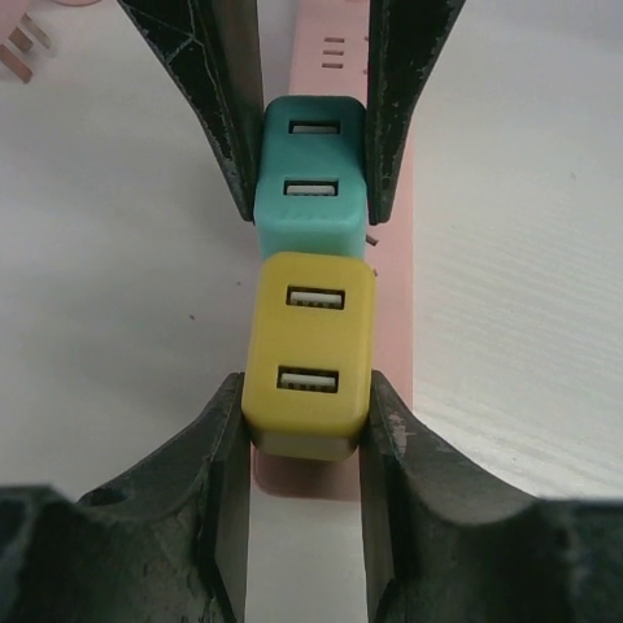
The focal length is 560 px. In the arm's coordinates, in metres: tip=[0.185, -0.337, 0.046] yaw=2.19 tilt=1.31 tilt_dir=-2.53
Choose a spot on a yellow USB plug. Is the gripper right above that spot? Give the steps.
Yellow USB plug: pixel (309, 360)
Spot straight below the gripper: (309, 383)
Offset right in the image ≈ 0.000 m
Offset up in the image ≈ -0.007 m, ignoring height (the point only appears above the landing spot because of the viewpoint)
Image right, in the arm's axes = (cos(yaw), sin(yaw)) = (cos(2.19), sin(2.19)) = (-0.580, 0.814)
Image up, in the arm's axes = (-sin(yaw), cos(yaw)) = (-0.814, -0.580)
Move = offset right × image right + offset up × image up = 0.000 × (-0.580, 0.814) + (-0.007) × (-0.814, -0.580) = (0.006, 0.004) m
New position = tip + move = (0.185, -0.337) + (0.006, 0.004) = (0.191, -0.333) m
Length of the move = √(0.006² + 0.004²) = 0.007 m
Lined up (within 0.02 m)? 0.007 < 0.02, so yes
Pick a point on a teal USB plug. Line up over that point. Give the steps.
Teal USB plug: pixel (313, 195)
Spot straight below the gripper: (309, 383)
Offset right in the image ≈ 0.001 m
Offset up in the image ≈ 0.030 m
Image right, in the arm's axes = (cos(yaw), sin(yaw)) = (cos(2.19), sin(2.19)) = (-0.580, 0.814)
Image up, in the arm's axes = (-sin(yaw), cos(yaw)) = (-0.814, -0.580)
Move = offset right × image right + offset up × image up = 0.001 × (-0.580, 0.814) + 0.030 × (-0.814, -0.580) = (-0.025, -0.017) m
New position = tip + move = (0.185, -0.337) + (-0.025, -0.017) = (0.160, -0.354) m
Length of the move = √((-0.025)² + (-0.017)²) = 0.030 m
Already lined up (within 0.02 m)? 0.030 ≥ 0.02, so no
